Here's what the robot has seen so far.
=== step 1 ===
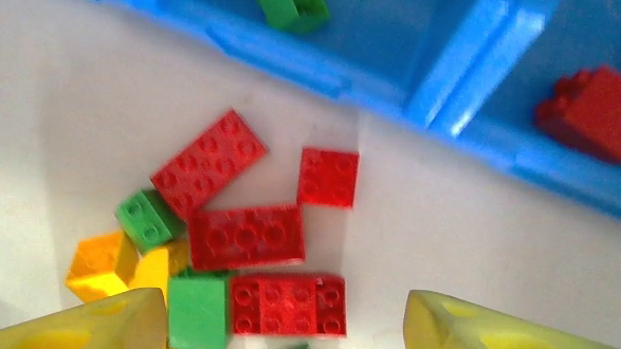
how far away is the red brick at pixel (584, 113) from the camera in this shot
Estimated at 19.7 cm.
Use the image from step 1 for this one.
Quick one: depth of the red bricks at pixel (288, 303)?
22.7 cm, roughly.
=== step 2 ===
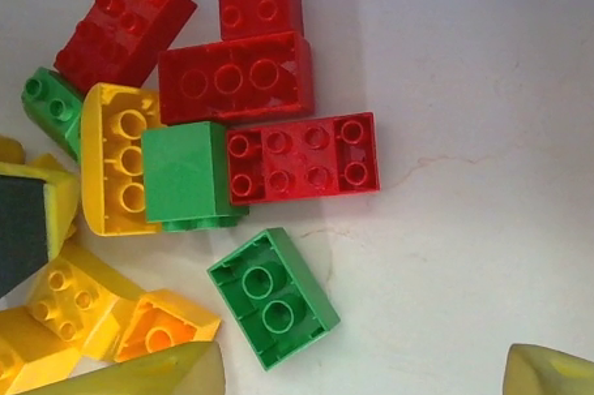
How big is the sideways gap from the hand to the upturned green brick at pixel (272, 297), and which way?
It comes to 3.8 cm left.
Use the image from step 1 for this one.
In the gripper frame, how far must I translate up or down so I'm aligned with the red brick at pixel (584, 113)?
Moving 0.4 cm up aligns it.
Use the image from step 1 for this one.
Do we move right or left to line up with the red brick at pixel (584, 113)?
Right, judging by the image.
